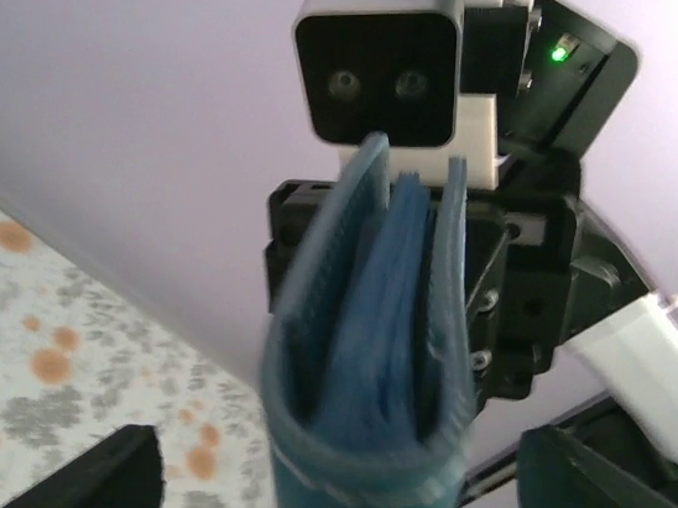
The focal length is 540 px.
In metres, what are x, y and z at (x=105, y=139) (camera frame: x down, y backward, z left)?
(-0.140, -0.646, 0.284)

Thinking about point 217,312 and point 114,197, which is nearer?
point 114,197

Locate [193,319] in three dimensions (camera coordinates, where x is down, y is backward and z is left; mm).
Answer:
(91, -737, 202)

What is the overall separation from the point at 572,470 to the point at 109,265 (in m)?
0.70

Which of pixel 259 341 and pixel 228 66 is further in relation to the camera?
pixel 259 341

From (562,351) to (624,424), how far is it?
35.9cm

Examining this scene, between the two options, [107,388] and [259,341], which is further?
[259,341]

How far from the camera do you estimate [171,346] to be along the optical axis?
68.6cm

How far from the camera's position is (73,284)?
63.5cm

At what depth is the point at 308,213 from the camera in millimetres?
166

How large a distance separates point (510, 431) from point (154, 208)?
62.0 centimetres

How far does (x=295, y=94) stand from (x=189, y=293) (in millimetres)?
310

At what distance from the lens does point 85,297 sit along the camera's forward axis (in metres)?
0.64

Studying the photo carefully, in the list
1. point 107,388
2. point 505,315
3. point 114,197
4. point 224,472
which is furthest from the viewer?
point 114,197

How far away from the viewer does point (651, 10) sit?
0.54 meters

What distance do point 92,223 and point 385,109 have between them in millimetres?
644

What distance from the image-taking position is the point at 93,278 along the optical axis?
0.67m

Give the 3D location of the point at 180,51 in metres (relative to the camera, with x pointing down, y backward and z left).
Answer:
(-0.227, -0.598, 0.179)

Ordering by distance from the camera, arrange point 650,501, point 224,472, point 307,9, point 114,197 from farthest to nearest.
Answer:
1. point 114,197
2. point 224,472
3. point 307,9
4. point 650,501

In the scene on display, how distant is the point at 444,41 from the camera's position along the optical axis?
131 millimetres

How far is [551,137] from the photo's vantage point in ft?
0.72

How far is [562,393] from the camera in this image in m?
0.79

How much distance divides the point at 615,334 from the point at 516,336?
147 millimetres
